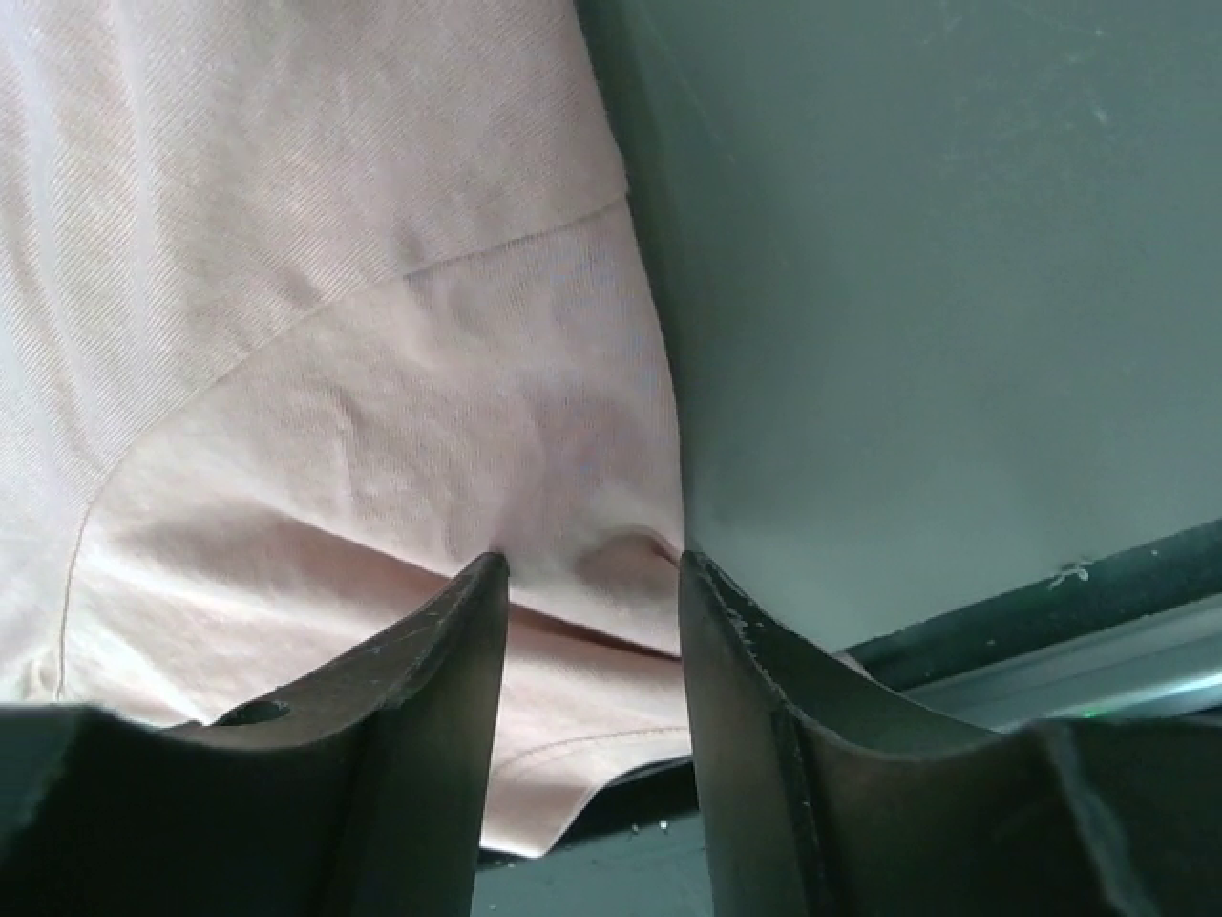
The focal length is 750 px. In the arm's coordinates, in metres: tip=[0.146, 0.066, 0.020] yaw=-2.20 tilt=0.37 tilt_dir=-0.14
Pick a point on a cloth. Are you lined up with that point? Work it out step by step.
Cloth: at (333, 342)
Going straight down, the gripper lands at: (594, 558)
Offset right in the image ≈ -0.049 m
Offset up in the image ≈ 0.042 m
Image right, in the arm's axes = (cos(yaw), sin(yaw)) = (cos(-2.20), sin(-2.20)) = (-0.589, -0.808)
Image up, in the arm's axes = (-sin(yaw), cos(yaw)) = (0.808, -0.589)
Move = offset right × image right + offset up × image up = -0.049 × (-0.589, -0.808) + 0.042 × (0.808, -0.589) = (0.063, 0.015) m
New position = tip + move = (0.146, 0.066) + (0.063, 0.015) = (0.209, 0.081) m
Distance to move = √(0.063² + 0.015²) = 0.065 m
Lined up (within 0.02 m)? 0.065 ≥ 0.02, so no
